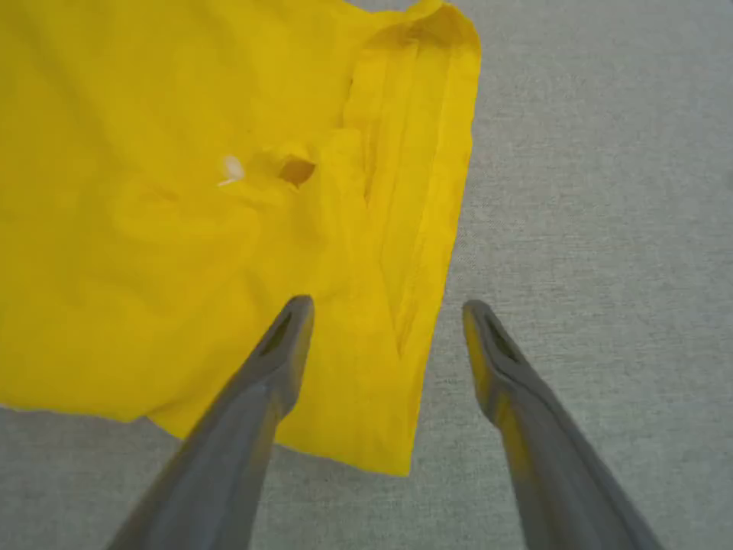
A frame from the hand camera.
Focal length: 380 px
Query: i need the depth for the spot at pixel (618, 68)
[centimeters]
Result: 21.1 centimetres.
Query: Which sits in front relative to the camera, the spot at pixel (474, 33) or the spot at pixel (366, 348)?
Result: The spot at pixel (366, 348).
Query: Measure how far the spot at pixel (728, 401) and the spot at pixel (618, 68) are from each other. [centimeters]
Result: 18.2 centimetres.
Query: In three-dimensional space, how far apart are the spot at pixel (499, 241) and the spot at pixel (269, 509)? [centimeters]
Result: 13.3 centimetres.
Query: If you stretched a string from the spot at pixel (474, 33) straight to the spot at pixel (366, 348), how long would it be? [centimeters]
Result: 17.1 centimetres.
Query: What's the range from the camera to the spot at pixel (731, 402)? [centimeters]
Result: 14.6 centimetres.
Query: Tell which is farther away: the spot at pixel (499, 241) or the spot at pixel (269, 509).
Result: The spot at pixel (499, 241).
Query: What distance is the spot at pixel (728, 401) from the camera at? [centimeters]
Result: 14.6 centimetres.
